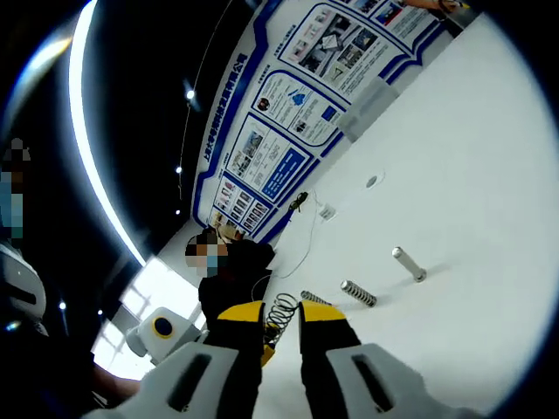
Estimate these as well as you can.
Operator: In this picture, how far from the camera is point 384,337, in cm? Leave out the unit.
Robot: 14.6
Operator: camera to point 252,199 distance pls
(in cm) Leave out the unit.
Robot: 328.8
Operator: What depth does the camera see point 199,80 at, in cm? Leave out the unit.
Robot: 198.1
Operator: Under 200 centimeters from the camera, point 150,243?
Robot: no
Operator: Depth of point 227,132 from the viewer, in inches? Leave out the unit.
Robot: 98.4
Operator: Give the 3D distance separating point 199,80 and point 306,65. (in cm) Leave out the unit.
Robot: 161.5
